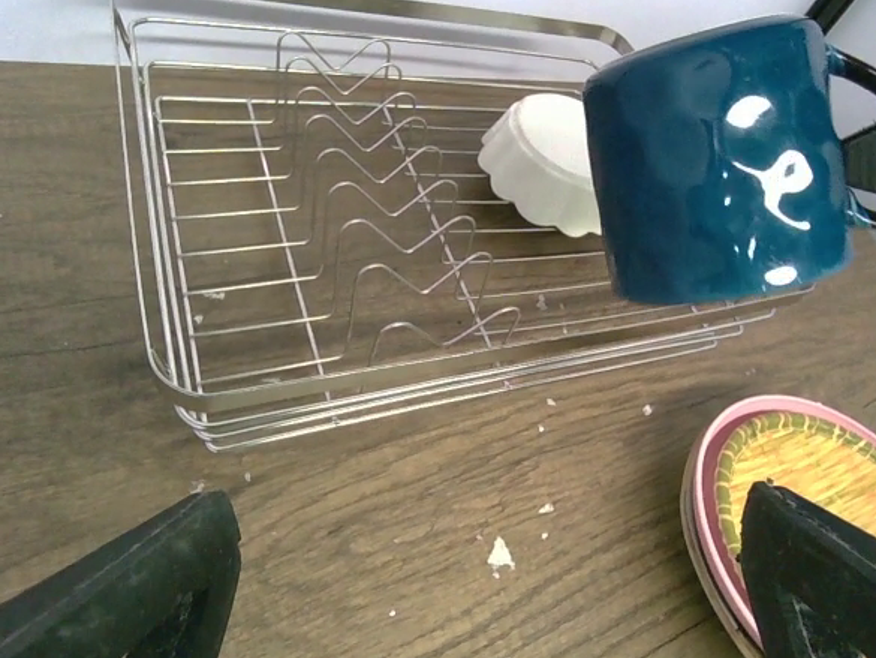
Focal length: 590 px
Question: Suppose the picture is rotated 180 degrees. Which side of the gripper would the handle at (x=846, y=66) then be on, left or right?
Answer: left

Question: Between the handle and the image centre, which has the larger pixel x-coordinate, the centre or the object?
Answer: the object

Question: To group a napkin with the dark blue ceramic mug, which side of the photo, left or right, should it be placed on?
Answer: right

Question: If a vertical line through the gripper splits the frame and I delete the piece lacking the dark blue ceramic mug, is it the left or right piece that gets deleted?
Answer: left

